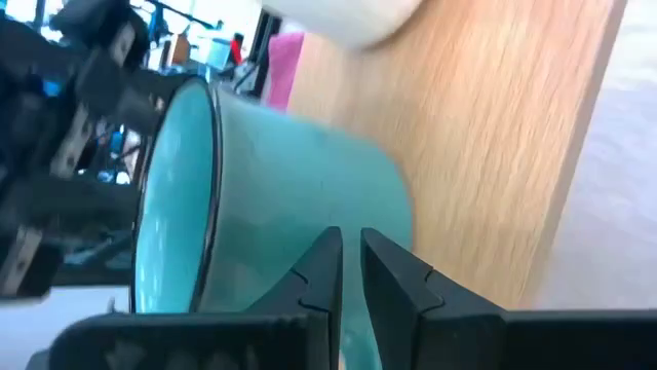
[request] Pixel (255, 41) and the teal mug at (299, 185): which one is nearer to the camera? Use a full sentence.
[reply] When pixel (255, 41) and the teal mug at (299, 185) are compared by distance to the camera, the closer is the teal mug at (299, 185).
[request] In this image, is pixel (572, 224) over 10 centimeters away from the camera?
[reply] yes
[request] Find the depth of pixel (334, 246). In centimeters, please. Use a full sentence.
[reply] Pixel (334, 246) lies at roughly 8.8 centimeters from the camera.
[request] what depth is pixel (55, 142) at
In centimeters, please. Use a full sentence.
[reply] Pixel (55, 142) is at a depth of 18.3 centimeters.
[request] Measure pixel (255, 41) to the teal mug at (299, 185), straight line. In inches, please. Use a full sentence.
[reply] A string stretched from pixel (255, 41) to the teal mug at (299, 185) would measure 24.5 inches.
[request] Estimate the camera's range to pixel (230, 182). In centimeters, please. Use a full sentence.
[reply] Pixel (230, 182) lies at roughly 9.8 centimeters from the camera.
